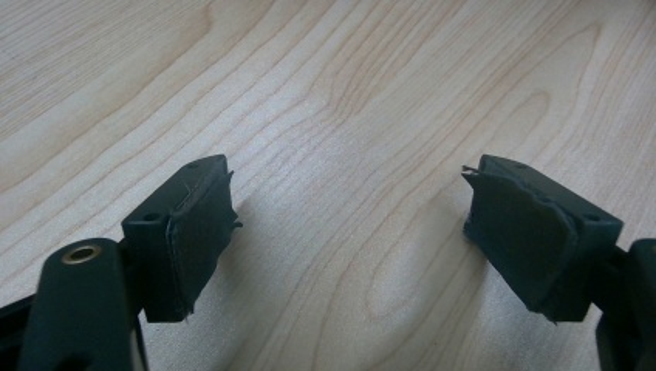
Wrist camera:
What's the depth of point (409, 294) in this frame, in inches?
3.8

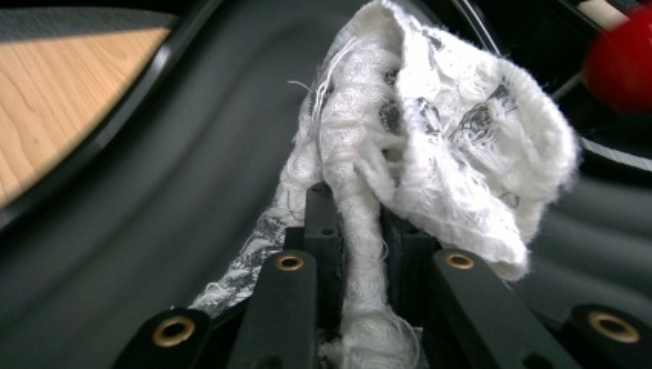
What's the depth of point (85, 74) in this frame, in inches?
12.8

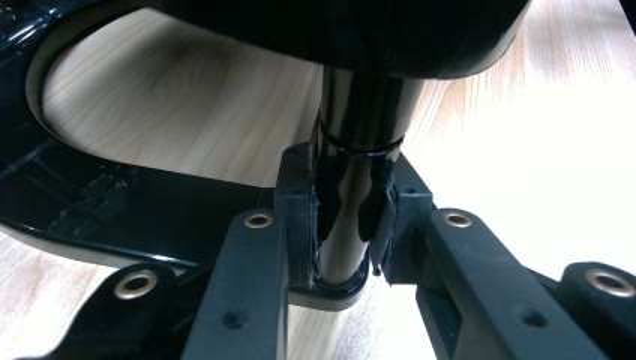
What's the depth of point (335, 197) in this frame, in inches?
3.2

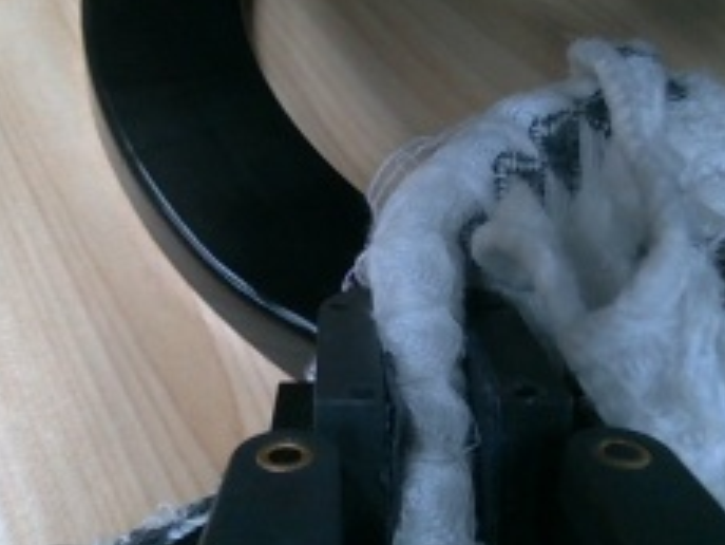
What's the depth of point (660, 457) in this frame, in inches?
2.6

